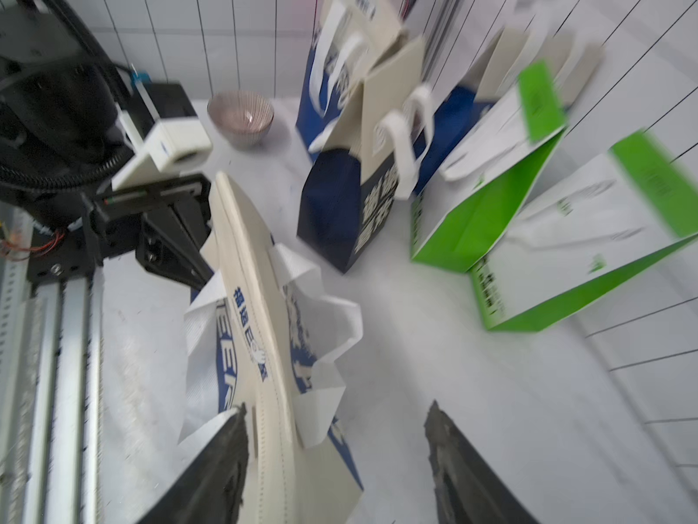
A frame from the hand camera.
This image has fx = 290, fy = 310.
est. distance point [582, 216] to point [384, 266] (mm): 263
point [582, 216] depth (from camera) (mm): 348
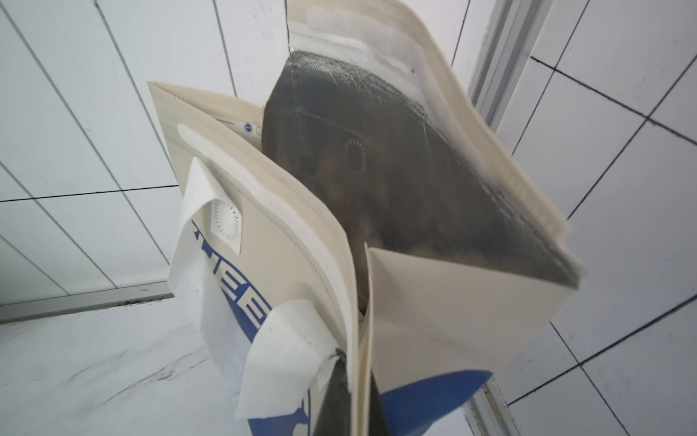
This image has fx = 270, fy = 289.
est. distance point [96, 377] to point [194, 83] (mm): 314
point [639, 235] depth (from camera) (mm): 180
